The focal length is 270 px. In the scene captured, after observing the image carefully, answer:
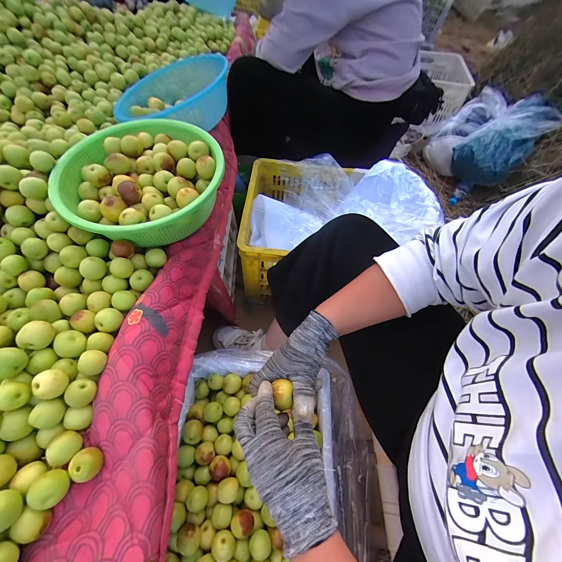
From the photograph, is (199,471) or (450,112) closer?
(199,471)

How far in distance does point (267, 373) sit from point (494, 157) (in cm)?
129.1

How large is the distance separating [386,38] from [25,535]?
1235 millimetres

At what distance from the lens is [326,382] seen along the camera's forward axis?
51.9 centimetres

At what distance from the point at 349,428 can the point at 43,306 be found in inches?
22.17

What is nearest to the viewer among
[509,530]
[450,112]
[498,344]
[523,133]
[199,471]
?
[509,530]

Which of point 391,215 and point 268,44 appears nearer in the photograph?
point 391,215

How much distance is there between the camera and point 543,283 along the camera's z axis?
0.198m

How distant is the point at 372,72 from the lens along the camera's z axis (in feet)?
2.656

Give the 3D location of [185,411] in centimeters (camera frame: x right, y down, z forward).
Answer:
(-17.4, 23.8, 48.6)

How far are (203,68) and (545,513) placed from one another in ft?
3.321

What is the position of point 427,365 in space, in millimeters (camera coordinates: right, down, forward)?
(253, 146, 460)

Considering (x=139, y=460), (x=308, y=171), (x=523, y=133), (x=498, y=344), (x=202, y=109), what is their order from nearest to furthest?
1. (x=498, y=344)
2. (x=139, y=460)
3. (x=202, y=109)
4. (x=308, y=171)
5. (x=523, y=133)

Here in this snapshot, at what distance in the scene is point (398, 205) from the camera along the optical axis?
818 millimetres

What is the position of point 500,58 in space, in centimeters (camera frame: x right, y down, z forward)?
(114.8, -116.8, 139.8)

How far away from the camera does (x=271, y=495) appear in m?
0.263

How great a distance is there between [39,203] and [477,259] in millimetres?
613

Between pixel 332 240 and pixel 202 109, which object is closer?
pixel 332 240

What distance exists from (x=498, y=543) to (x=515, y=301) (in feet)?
0.553

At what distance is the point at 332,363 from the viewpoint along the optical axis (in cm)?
54.8

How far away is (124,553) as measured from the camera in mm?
269

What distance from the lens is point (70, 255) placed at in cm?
40.3

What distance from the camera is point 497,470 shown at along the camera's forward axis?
0.594 feet
